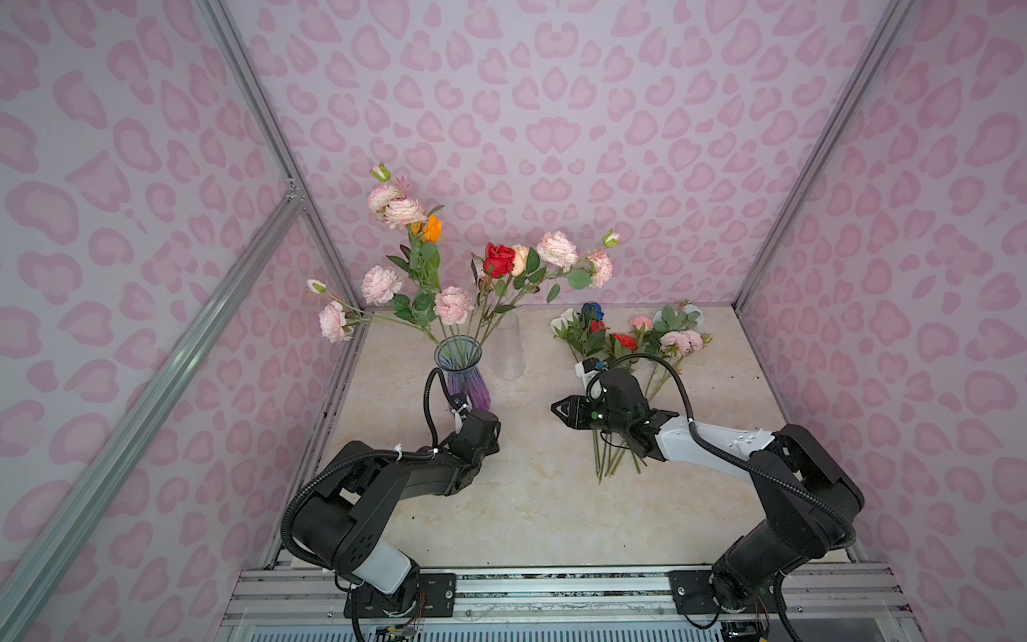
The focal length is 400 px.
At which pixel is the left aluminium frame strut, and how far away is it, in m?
(285, 146), 0.875 m
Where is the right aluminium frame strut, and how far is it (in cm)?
(894, 13), 70.8 cm
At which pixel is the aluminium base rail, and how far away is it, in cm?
(808, 592), 75.6 cm
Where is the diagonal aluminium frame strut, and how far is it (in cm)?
(288, 212), 88.5 cm
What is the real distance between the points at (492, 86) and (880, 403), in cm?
100.9
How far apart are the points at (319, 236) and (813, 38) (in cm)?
115.5
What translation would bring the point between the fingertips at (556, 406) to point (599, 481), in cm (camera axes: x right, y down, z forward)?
9.7, 16.6, -0.3
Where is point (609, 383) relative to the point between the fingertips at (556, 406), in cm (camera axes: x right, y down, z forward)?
8.3, -7.1, -17.9
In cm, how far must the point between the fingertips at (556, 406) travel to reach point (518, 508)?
22.9
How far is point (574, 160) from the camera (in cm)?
93.7
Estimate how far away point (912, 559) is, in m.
0.730
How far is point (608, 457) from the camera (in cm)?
91.8
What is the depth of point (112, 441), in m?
0.528
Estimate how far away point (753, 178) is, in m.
0.964
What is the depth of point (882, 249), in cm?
78.6
